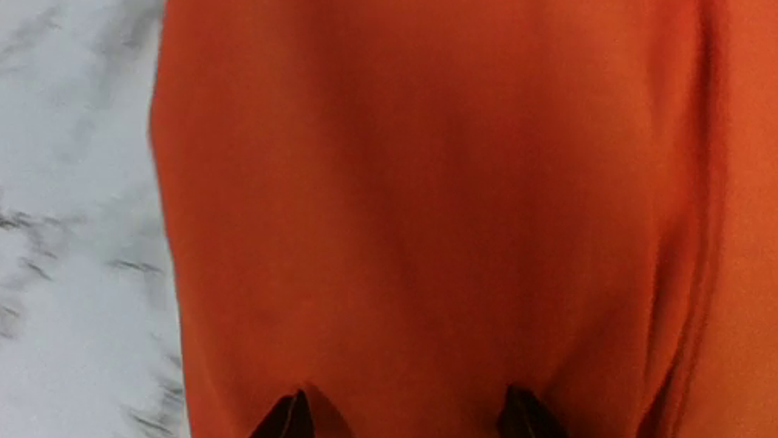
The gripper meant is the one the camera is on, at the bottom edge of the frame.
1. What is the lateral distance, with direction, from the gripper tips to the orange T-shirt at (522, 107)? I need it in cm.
Right by 1.9 centimeters.
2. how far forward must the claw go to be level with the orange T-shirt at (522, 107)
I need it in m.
0.018 meters.
